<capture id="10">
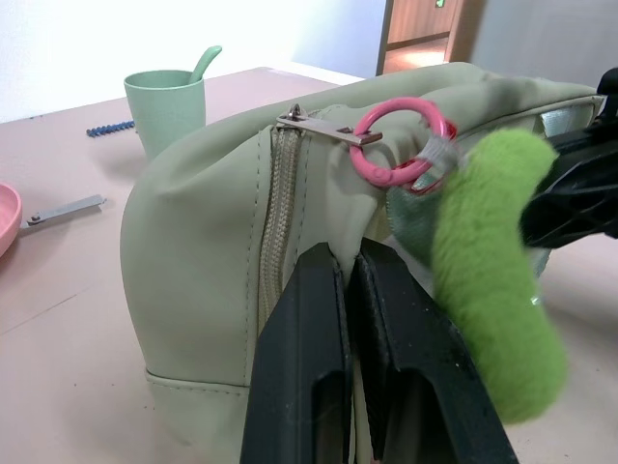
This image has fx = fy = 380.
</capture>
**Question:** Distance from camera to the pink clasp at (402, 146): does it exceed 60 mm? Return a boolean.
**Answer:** true

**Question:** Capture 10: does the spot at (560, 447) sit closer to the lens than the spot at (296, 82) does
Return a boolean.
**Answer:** true

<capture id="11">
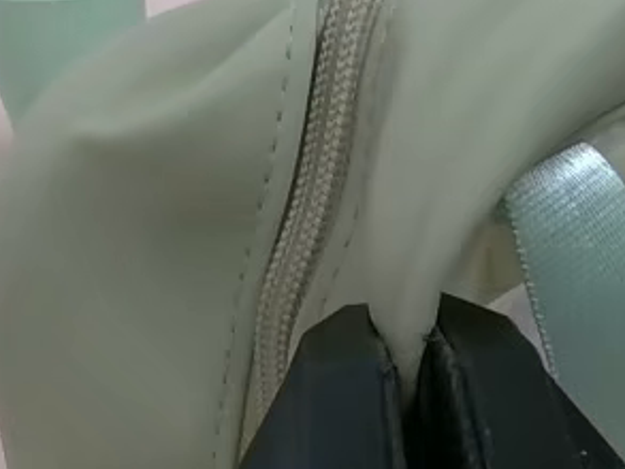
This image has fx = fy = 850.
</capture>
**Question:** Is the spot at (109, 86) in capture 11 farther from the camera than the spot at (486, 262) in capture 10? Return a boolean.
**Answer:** true

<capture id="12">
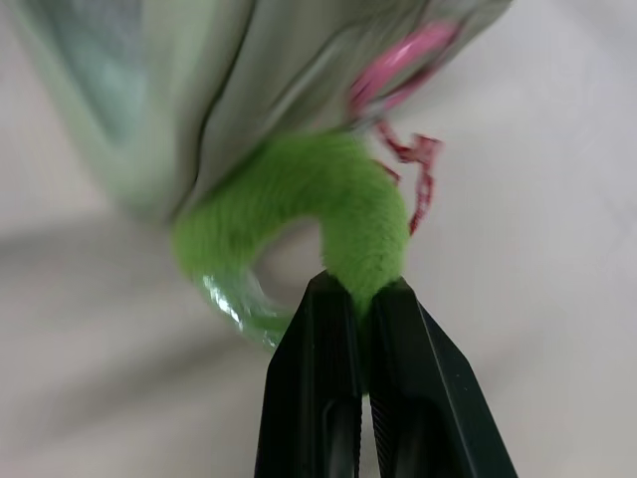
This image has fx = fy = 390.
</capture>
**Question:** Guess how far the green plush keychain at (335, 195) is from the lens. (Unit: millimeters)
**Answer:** around 83 mm

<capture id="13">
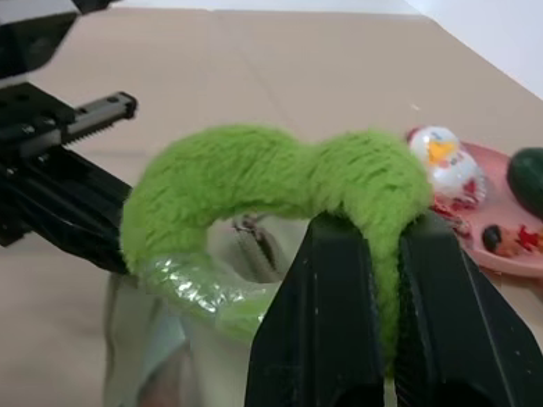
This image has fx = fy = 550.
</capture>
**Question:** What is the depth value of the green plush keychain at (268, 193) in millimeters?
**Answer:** around 104 mm

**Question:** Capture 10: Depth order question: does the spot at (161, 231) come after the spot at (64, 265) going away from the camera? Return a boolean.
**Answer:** false

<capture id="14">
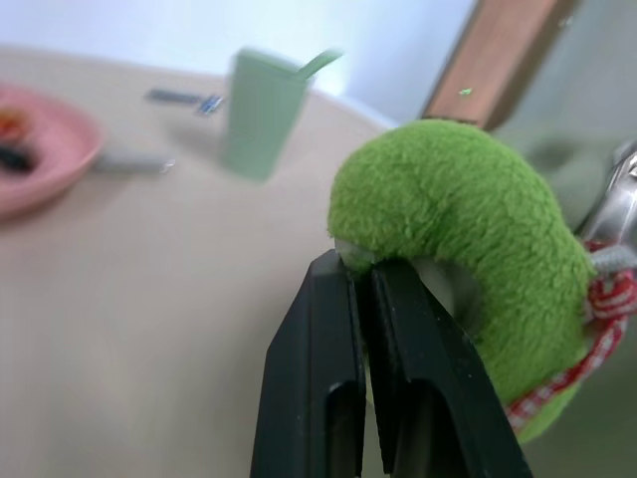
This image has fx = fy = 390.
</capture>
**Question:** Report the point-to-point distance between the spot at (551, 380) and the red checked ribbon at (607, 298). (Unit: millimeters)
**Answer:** around 21 mm

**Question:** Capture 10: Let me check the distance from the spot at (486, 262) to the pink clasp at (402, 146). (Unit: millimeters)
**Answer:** around 39 mm

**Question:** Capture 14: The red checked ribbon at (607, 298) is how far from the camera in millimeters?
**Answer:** around 78 mm

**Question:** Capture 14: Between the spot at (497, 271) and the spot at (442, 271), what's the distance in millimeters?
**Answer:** around 11 mm

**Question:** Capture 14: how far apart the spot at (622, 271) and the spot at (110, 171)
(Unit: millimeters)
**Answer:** around 325 mm

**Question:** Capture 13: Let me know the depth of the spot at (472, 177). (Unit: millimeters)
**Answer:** around 481 mm

